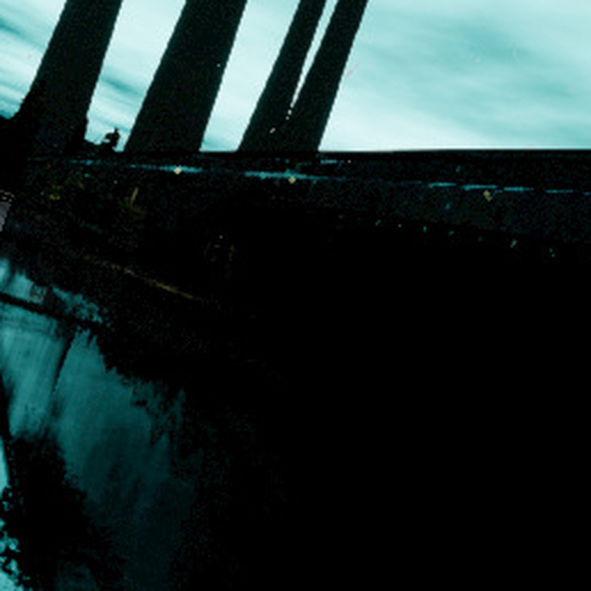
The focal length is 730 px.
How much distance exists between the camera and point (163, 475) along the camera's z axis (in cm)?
329

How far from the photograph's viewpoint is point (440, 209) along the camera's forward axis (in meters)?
2.23

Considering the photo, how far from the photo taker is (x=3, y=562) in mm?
6785

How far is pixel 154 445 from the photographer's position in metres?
3.48

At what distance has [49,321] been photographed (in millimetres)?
6388

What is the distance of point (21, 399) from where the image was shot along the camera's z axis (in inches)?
250

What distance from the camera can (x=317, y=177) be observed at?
2922 millimetres

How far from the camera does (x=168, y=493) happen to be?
3.19m
